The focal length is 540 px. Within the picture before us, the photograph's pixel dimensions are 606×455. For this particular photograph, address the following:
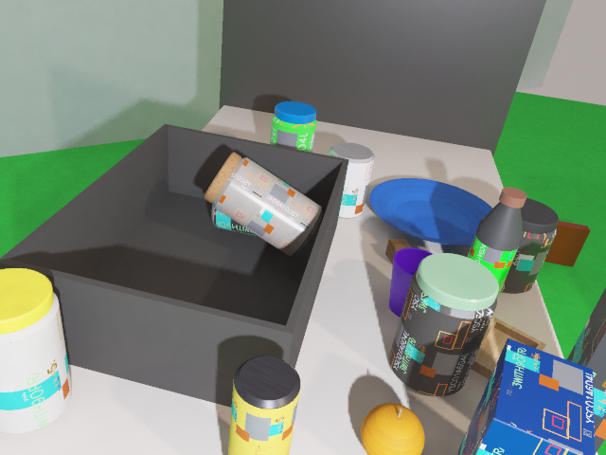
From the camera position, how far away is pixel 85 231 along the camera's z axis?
2.168ft

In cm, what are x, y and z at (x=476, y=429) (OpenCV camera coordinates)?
(14.7, 17.1, 46.0)

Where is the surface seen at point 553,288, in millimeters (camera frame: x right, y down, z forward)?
(1057, 258, 2303)

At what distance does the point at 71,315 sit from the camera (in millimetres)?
533

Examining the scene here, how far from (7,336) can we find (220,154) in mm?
480

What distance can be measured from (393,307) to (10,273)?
0.45 m

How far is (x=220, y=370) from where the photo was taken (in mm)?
529

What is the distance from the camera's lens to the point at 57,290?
1.705 ft

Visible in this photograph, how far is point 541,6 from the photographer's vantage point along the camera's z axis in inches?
42.80

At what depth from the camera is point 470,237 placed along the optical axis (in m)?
0.89

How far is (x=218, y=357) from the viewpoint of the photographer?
521 mm

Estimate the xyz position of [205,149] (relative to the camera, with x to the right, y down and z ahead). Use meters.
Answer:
(-0.155, -0.125, 0.853)

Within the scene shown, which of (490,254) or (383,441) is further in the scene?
(490,254)

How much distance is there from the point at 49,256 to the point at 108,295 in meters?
0.13

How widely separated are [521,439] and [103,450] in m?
0.36

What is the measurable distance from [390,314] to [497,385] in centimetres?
28.7

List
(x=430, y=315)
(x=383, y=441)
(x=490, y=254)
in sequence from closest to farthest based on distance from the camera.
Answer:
(x=383, y=441) < (x=430, y=315) < (x=490, y=254)

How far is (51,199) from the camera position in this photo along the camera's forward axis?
2.41 metres

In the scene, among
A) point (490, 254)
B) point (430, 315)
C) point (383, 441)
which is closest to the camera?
point (383, 441)

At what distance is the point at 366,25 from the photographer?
1155 mm

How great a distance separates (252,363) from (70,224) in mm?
322
